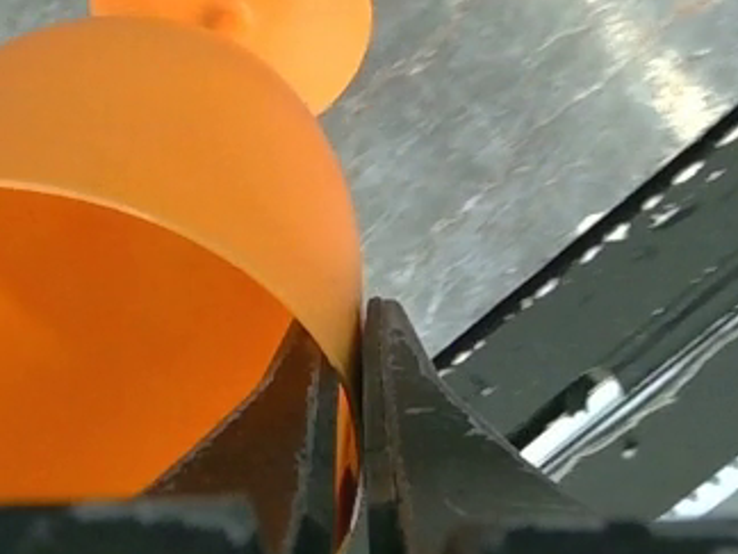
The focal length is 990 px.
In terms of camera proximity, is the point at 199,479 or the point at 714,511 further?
the point at 714,511

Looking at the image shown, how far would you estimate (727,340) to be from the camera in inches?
15.08

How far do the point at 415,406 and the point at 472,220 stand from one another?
260 mm

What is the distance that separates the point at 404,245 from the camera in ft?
1.176

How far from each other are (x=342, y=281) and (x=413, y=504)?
5.5 cm

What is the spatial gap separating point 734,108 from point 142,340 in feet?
0.856

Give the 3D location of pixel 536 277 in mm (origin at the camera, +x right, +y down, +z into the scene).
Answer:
(63, 0, 373)

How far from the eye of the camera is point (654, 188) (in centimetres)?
36.2

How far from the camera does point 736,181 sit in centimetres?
36.1

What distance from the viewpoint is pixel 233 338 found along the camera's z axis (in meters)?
0.175

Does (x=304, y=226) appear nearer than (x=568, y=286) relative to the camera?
Yes

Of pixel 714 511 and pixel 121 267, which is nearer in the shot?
pixel 121 267

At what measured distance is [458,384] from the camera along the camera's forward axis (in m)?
0.382

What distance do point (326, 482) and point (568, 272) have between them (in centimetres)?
29.6

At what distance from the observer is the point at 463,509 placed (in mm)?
77

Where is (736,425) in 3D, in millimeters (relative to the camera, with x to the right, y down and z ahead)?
(147, 59, 397)

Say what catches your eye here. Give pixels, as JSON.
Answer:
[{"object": "orange wine glass", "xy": [80, 172]}]

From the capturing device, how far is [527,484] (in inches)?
3.30
